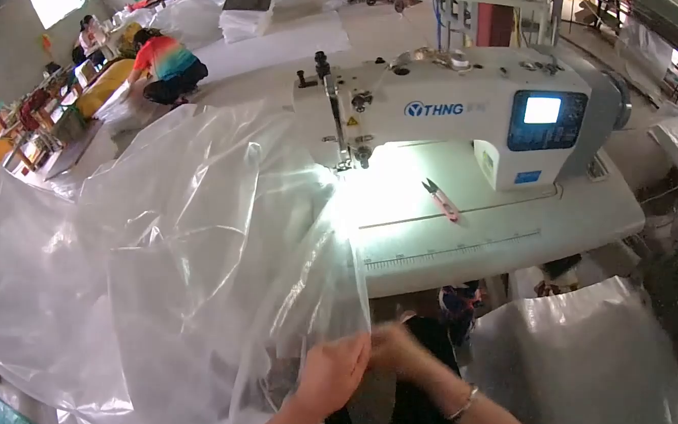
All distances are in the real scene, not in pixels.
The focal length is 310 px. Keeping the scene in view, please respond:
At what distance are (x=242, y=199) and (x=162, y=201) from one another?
18.6 cm

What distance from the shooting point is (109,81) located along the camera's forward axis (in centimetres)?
206.9

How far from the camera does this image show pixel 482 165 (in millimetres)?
519

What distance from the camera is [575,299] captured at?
0.63 m

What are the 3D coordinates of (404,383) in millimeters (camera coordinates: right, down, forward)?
(90, 226, 362)

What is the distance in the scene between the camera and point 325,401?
31.3 centimetres

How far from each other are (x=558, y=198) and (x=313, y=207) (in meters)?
0.45

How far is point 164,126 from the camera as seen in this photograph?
0.60 meters

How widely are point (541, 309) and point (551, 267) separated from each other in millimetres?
327

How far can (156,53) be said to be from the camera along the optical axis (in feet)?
6.13

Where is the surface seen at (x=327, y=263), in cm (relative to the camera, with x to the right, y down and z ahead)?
(-1.7, 7.7, 45.8)

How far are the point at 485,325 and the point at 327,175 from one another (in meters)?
0.56

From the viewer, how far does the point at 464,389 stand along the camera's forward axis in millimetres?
334

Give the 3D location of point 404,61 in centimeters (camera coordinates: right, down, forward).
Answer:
(9.1, -20.1, 37.8)

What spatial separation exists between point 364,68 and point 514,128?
9.10 inches

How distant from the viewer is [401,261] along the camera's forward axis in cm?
46.0

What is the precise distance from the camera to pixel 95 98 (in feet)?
6.72
